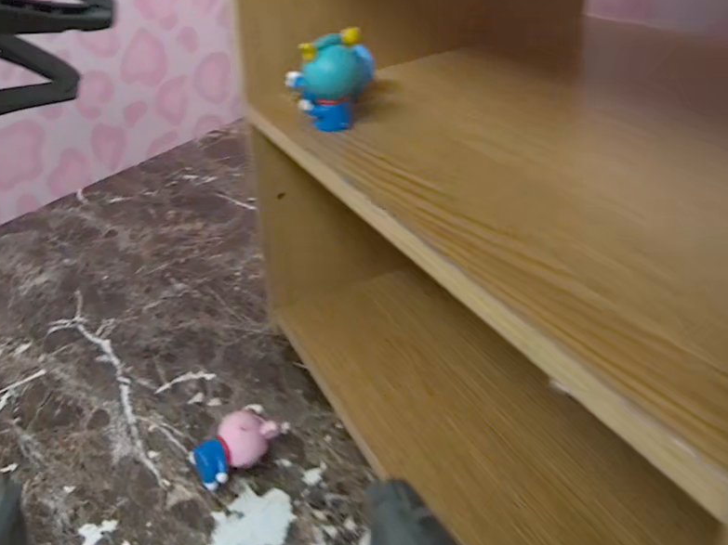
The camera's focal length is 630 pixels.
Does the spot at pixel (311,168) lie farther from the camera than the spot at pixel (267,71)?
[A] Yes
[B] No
B
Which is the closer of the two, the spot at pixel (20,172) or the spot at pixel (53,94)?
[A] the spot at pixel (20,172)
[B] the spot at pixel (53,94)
B
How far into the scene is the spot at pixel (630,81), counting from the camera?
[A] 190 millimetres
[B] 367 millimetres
B
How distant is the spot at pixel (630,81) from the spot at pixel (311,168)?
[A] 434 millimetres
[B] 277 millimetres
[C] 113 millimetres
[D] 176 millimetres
D
